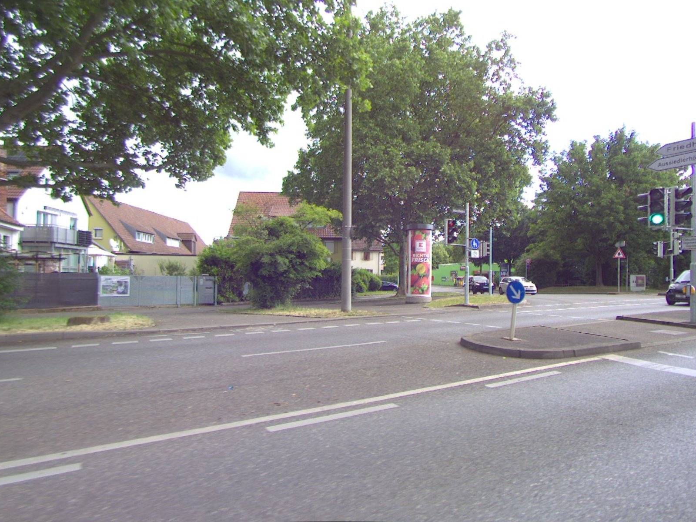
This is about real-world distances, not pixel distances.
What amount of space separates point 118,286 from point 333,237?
98.1 ft

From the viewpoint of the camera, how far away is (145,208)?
60.6 meters

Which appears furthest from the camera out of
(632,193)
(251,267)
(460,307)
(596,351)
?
(632,193)

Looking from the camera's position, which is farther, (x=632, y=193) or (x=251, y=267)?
(x=632, y=193)

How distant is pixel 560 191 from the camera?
42.2 meters

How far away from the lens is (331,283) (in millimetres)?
38419

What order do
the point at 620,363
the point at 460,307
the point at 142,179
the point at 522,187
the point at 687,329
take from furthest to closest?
the point at 522,187, the point at 142,179, the point at 460,307, the point at 687,329, the point at 620,363

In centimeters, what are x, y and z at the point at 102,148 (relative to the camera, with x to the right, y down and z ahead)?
(-890, -390, 1534)

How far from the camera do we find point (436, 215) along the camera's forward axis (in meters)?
25.0

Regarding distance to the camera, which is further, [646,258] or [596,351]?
[646,258]

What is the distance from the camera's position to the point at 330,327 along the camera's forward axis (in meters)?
10.4

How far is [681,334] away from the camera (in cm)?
944

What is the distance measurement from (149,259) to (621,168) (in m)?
47.7

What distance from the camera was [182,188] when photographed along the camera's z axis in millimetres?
17016

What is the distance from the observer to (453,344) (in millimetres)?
7905

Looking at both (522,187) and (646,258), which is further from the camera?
(646,258)

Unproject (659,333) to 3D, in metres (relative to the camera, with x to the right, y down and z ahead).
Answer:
(6.76, 1.51, 9.42)

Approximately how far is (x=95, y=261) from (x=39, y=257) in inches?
619

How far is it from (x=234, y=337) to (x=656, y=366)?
7.38m

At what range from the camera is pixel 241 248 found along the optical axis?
18.9 m

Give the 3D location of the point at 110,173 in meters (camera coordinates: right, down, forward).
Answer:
(-9.70, -3.41, 17.31)

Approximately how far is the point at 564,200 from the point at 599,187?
343 cm

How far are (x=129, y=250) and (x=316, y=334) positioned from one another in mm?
39496
